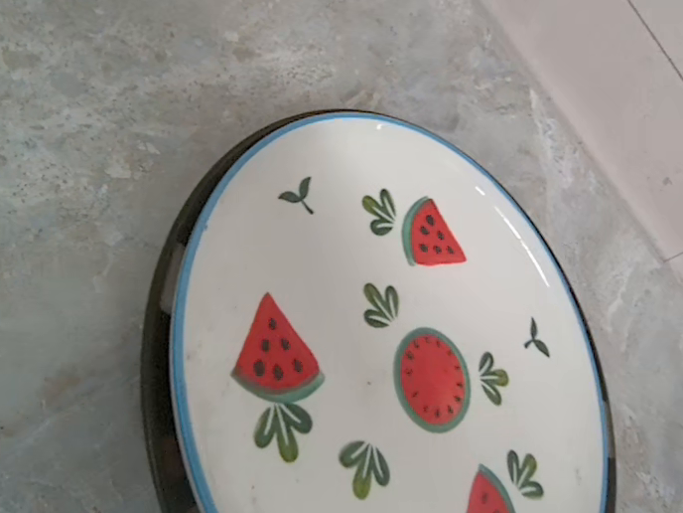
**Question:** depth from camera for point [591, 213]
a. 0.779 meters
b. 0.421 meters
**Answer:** b

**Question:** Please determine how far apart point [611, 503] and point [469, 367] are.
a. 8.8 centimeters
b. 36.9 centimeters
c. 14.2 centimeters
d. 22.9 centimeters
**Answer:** a

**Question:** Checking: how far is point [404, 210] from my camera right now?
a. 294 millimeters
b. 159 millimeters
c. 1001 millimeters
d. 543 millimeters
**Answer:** a

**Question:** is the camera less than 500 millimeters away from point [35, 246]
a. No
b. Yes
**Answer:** b

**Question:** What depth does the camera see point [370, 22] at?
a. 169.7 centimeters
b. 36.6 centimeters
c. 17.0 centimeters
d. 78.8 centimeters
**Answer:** b

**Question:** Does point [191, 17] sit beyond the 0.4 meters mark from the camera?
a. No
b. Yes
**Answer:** a

